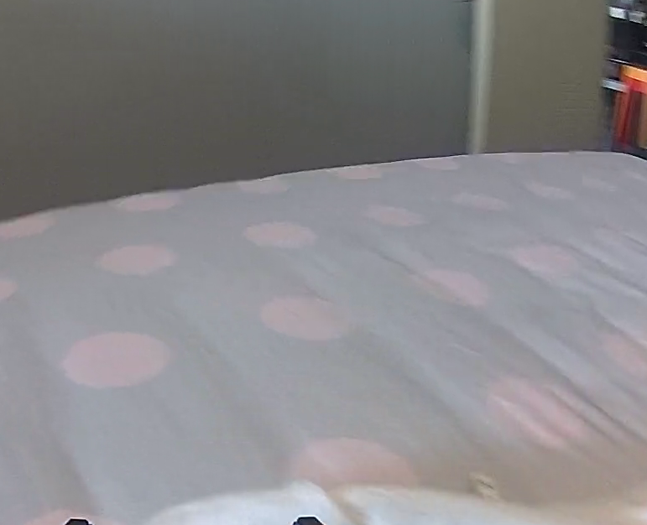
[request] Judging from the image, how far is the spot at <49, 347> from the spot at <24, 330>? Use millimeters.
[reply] Estimated: 39 millimeters.
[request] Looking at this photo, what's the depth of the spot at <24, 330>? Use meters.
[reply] Depth: 0.444 meters.
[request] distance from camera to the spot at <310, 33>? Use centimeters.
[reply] I'd estimate 160.2 centimeters.
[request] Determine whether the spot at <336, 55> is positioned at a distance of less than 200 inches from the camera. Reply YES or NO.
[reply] YES
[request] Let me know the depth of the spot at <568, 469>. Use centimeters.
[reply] Maybe 34.6 centimeters.
